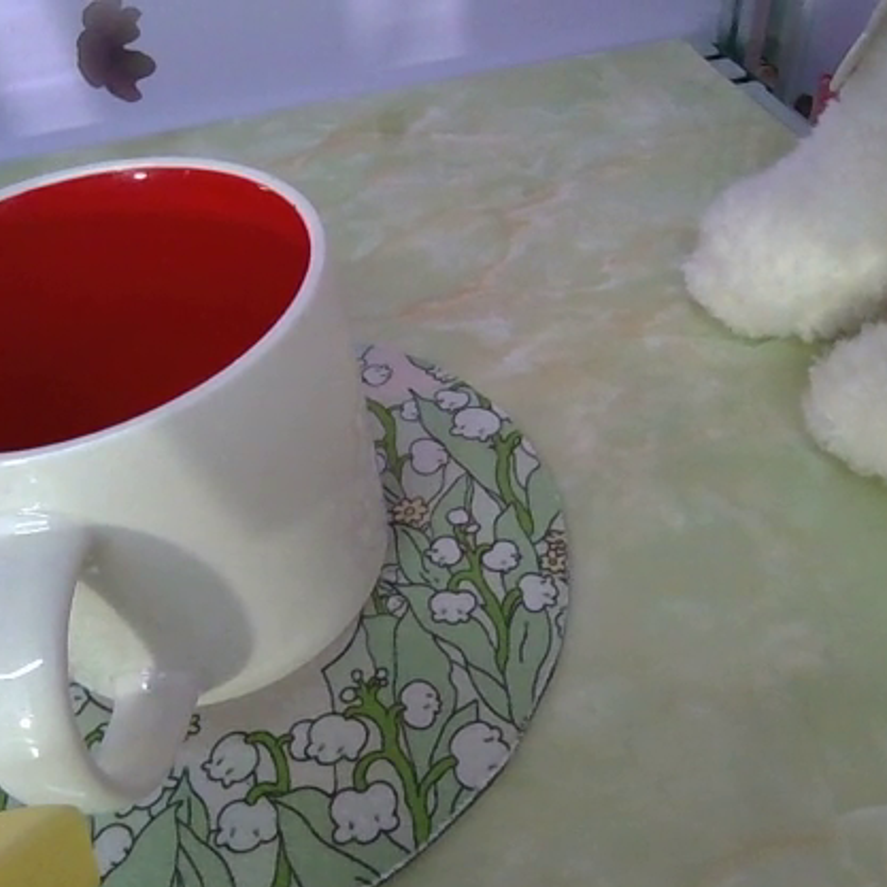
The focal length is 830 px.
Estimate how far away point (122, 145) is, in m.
0.36
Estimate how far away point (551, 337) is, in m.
0.26
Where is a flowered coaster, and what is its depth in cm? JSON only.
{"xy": [307, 785], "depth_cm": 16.6}
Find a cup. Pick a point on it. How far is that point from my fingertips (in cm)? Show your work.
Where the fingertips would meet: at (502, 836), depth ~ 9.3 cm
Cup: at (94, 373), depth ~ 18.4 cm
Ahead = object depth - fingertip depth = 18.4 - 9.3 = 9.1 cm
Right of the fingertips ~ -8.9 cm
Down from the fingertips ~ -6.7 cm
Total distance = sqrt(ahead**2 + right**2 + down**2) = sqrt(9.1**2 + (-8.9)**2 + (-6.7)**2) = 14.4 cm
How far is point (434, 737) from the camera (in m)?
0.17
